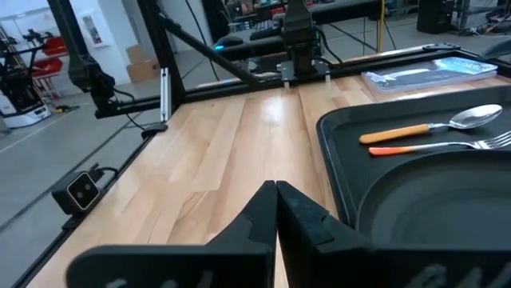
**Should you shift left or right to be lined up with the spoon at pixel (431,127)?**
right

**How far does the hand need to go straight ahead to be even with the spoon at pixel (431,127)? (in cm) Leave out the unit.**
27.2

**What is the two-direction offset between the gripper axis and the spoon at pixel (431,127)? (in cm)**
right: 25.4; down: 5.4

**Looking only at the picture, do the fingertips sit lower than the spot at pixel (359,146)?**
yes

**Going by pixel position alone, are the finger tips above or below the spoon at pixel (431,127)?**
below

